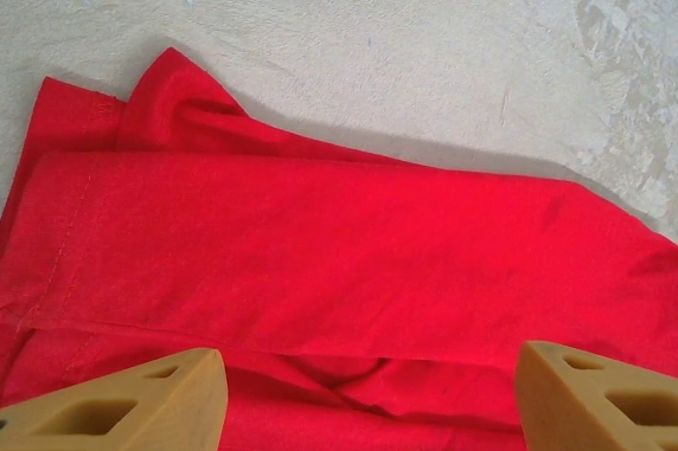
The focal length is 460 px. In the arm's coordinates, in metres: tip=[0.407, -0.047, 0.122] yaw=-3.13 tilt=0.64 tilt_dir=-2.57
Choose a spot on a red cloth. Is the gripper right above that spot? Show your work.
Red cloth: pixel (369, 290)
Going straight down, the gripper lands at: (235, 262)
Gap right in the picture ≈ 0.057 m
Gap up in the picture ≈ -0.020 m
Picture right, in the arm's axes = (cos(yaw), sin(yaw)) = (cos(-3.13), sin(-3.13)) = (-1.000, -0.012)
Picture up, in the arm's axes = (-sin(yaw), cos(yaw)) = (0.012, -1.000)
Move = gap right · picture right + gap up · picture up = 0.057 · (-1.000, -0.012) + (-0.020) · (0.012, -1.000) = (-0.057, 0.019) m
New position = tip + move = (0.407, -0.047) + (-0.057, 0.019) = (0.350, -0.028) m
Distance to move = √((-0.057)² + 0.019²) = 0.060 m
Lined up (within 0.02 m)? 0.060 ≥ 0.02, so no
